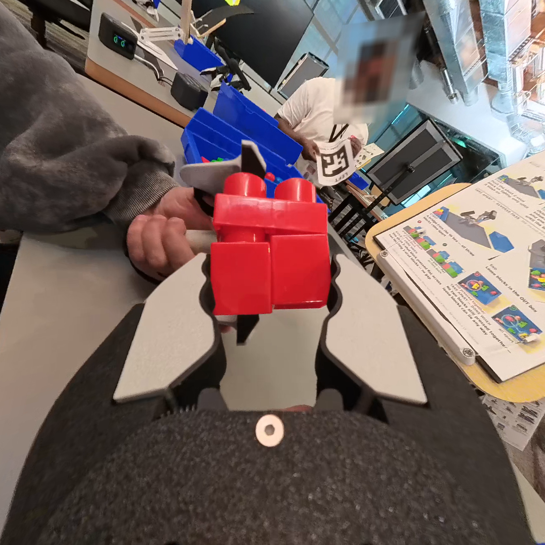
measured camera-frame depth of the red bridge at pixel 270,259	11.6 cm.
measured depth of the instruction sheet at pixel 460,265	38.6 cm.
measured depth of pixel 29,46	18.9 cm.
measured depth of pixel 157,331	7.7 cm.
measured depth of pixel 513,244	37.1 cm.
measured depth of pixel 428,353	7.1 cm.
